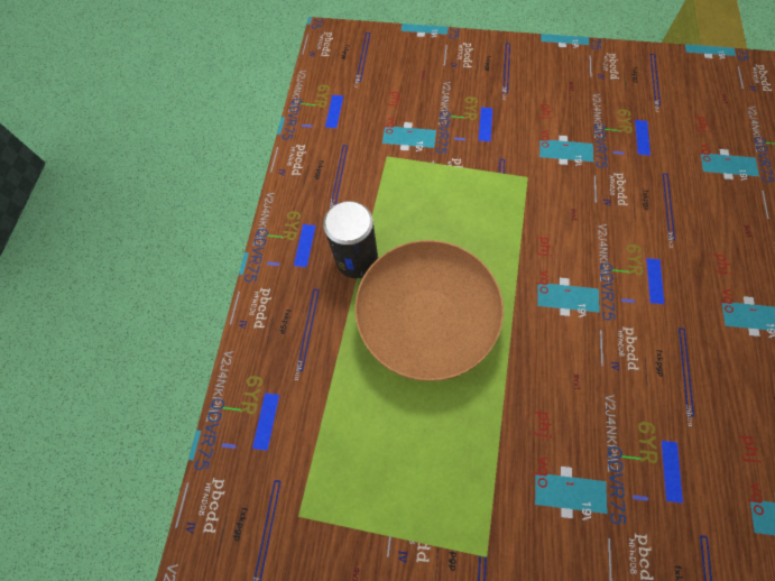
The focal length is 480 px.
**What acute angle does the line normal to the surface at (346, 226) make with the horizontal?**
90°

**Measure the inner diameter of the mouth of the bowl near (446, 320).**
19.7 cm

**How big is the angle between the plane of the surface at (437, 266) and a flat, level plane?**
36°

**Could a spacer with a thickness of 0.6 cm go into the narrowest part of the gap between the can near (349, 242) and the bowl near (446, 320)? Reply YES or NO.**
YES

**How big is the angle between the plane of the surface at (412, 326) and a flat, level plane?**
0°

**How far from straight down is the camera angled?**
22°

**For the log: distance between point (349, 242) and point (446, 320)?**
18.9 cm

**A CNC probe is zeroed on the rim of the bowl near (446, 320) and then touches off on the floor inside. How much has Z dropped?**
5.8 cm

